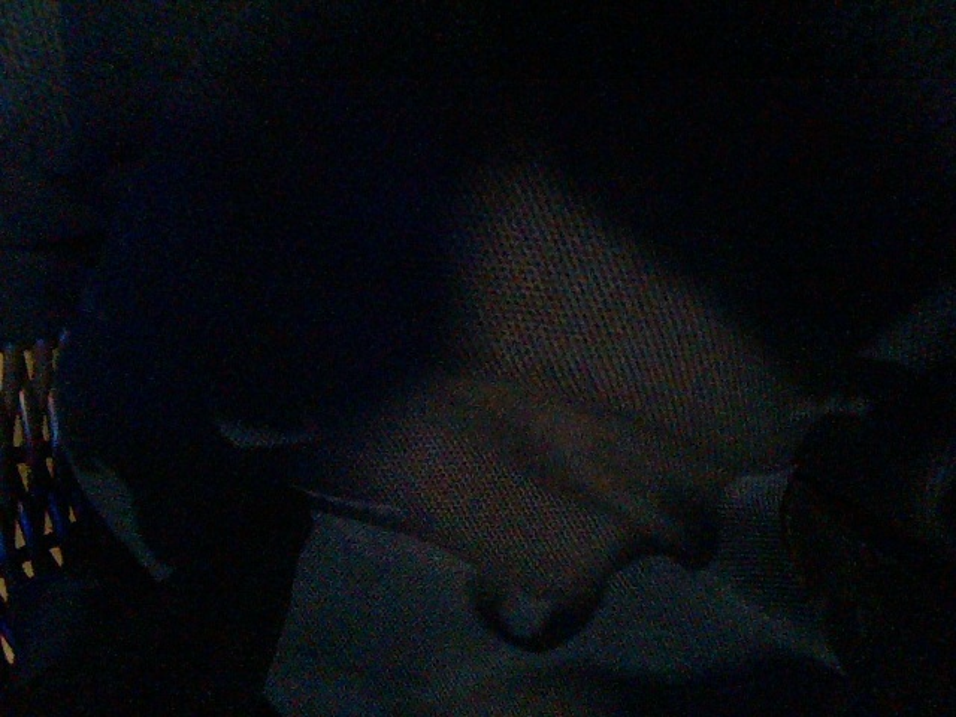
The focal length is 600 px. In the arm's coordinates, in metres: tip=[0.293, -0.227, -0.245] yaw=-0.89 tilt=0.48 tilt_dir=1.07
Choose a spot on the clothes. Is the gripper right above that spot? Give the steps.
Clothes: at (569, 344)
Going straight down, the gripper lands at: (525, 499)
Gap right in the image ~ 0.008 m
Gap up in the image ~ 0.027 m
Image right, in the arm's axes = (cos(yaw), sin(yaw)) = (cos(-0.89), sin(-0.89)) = (0.629, -0.777)
Image up, in the arm's axes = (-sin(yaw), cos(yaw)) = (0.777, 0.629)
Move = gap right * image right + gap up * image up = 0.008 * (0.629, -0.777) + 0.027 * (0.777, 0.629) = (0.026, 0.011) m
New position = tip + move = (0.293, -0.227) + (0.026, 0.011) = (0.319, -0.216) m
Distance to move = sqrt(0.026**2 + 0.011**2) = 0.028 m
Lined up (within 0.02 m)? 0.028 >= 0.02, so no
